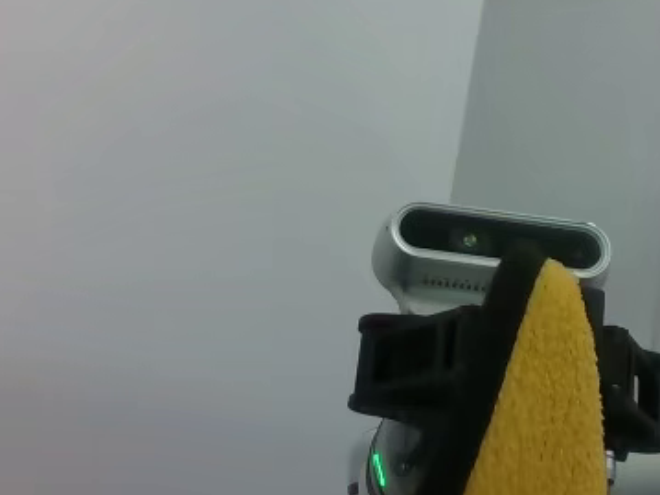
| farther item, the spot at pixel (644, 80) vs the spot at pixel (87, 356) | spot at pixel (644, 80) |
| dist the spot at pixel (59, 74) to the spot at pixel (326, 15) (centimeters) | 22 |
| true distance the spot at pixel (644, 80) to the spot at pixel (263, 6) (centimeters) | 70 |
| lens-to-spot at pixel (177, 249) distance (centimeters) | 88 |
